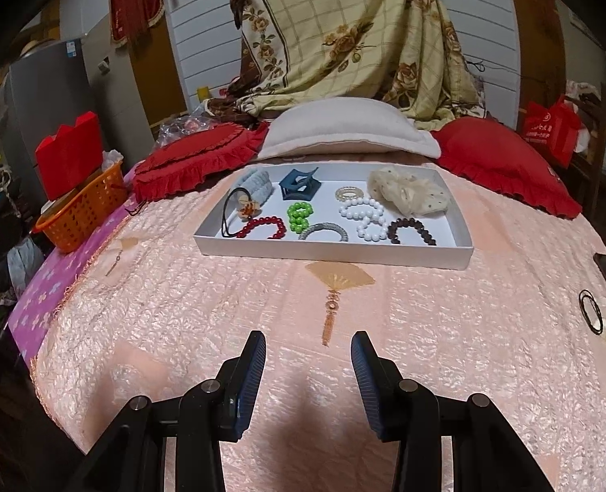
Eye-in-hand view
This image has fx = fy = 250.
Please determine whether the white tray near (x=334, y=253) is closer to the camera than the point at (x=214, y=101). (Y/N)
Y

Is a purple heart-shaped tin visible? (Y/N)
N

